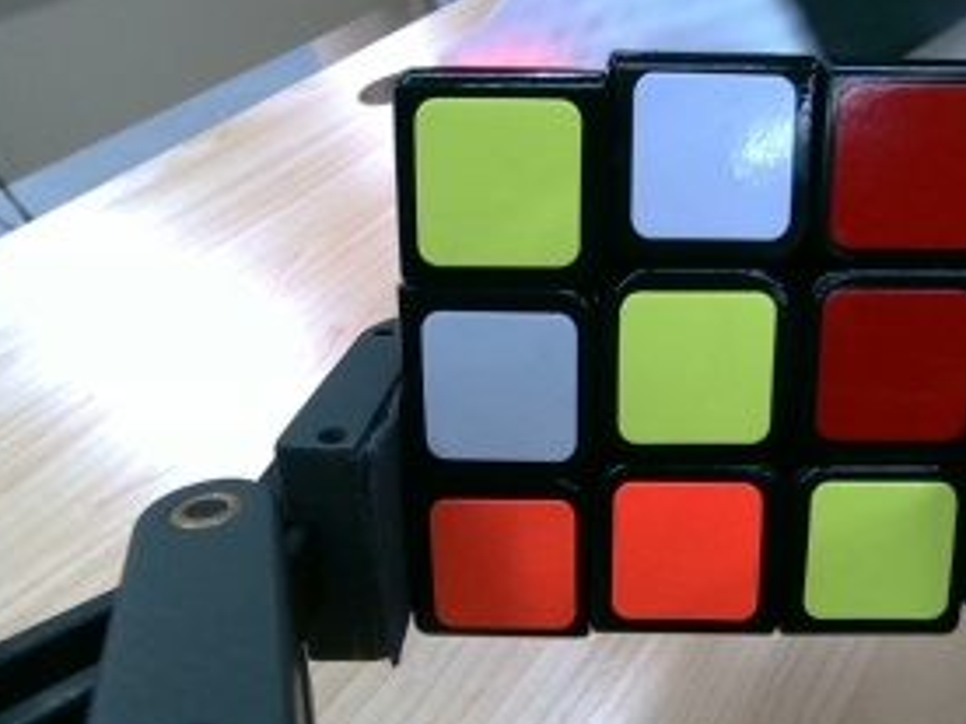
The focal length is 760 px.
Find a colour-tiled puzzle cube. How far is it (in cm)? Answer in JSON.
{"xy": [698, 358], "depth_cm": 8.0}
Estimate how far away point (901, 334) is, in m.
0.079
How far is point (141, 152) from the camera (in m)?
1.465
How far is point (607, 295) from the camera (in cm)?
7.9
